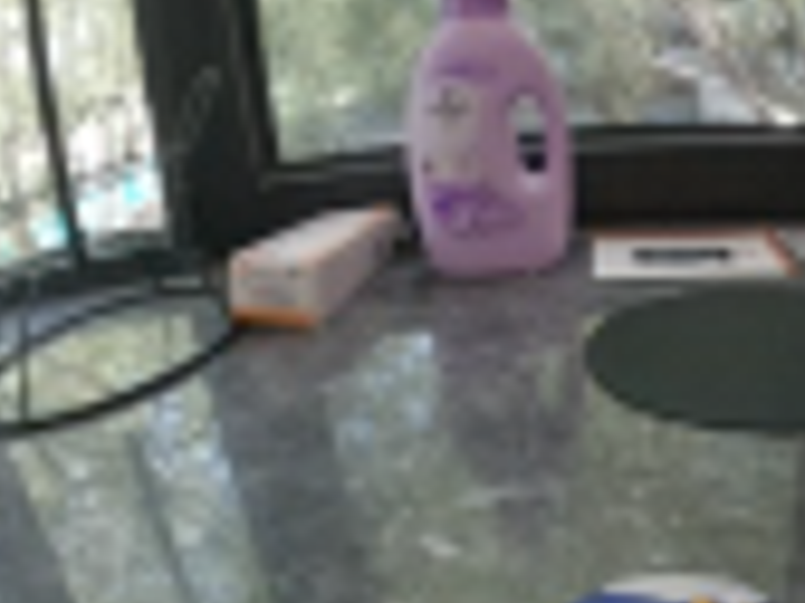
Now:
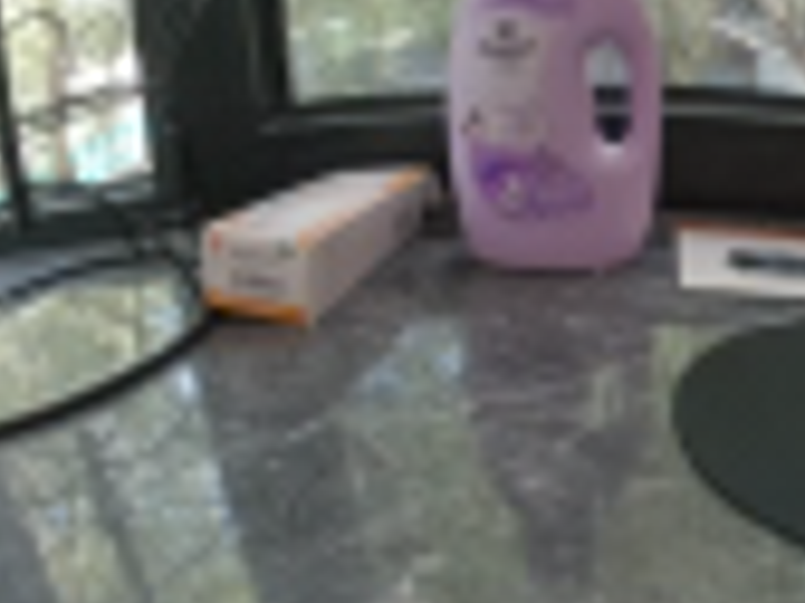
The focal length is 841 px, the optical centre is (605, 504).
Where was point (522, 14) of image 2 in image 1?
[459, 82]
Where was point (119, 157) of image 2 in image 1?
[135, 220]
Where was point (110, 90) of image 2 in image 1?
[125, 158]
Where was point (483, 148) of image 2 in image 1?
[437, 186]
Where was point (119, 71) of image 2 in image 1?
[132, 142]
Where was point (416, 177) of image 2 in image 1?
[387, 214]
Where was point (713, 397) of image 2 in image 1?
[614, 344]
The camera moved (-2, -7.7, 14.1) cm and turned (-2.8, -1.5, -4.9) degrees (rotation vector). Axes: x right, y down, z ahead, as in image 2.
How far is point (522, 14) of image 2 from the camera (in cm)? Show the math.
Match in image 1: (459, 82)
Lens distortion: too large to triangulate
Estimated depth ~ 41.1 cm
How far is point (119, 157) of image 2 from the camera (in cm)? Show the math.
Match in image 1: (135, 220)
Lens distortion: too large to triangulate
Estimated depth ~ 60.6 cm
